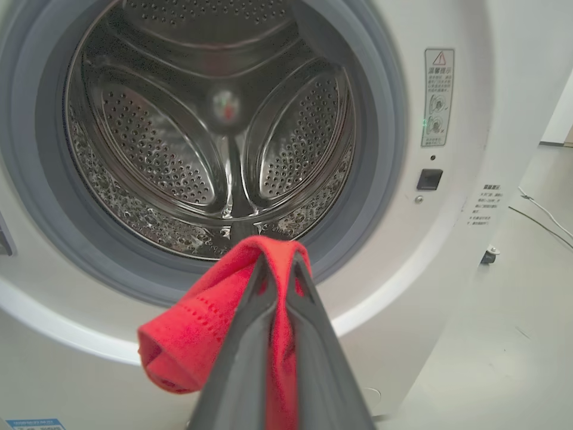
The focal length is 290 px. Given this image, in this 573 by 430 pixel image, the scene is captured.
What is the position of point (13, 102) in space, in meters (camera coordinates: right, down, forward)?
(-0.191, -0.079, 0.196)

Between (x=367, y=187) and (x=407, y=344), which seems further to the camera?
(x=407, y=344)

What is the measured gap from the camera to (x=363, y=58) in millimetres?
216

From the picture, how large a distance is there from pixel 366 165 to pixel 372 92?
7.2 centimetres

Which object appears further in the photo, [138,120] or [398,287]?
[138,120]

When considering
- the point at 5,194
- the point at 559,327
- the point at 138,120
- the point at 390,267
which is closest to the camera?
the point at 5,194

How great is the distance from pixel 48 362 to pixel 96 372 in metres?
0.051

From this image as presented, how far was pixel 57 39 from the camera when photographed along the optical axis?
182 millimetres

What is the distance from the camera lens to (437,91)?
0.785 ft

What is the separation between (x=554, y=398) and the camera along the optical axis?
23.13 inches

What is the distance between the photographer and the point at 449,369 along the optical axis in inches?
24.85

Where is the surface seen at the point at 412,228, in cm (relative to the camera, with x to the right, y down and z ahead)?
(13.3, 1.5, 31.1)

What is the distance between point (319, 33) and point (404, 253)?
0.777 feet

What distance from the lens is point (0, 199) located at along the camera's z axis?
231 millimetres

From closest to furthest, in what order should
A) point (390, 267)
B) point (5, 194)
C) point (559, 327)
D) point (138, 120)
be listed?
point (5, 194), point (390, 267), point (138, 120), point (559, 327)

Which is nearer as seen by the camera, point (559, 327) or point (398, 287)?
point (398, 287)

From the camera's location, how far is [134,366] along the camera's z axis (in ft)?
1.089

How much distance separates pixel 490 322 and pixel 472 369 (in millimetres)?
195

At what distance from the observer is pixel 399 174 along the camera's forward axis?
0.278 m

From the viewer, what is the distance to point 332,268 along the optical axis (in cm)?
32.3

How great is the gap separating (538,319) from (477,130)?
83.6 cm

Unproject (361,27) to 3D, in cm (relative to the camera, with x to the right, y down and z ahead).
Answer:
(5.4, -13.3, 20.4)

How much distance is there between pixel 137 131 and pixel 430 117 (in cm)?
49.7
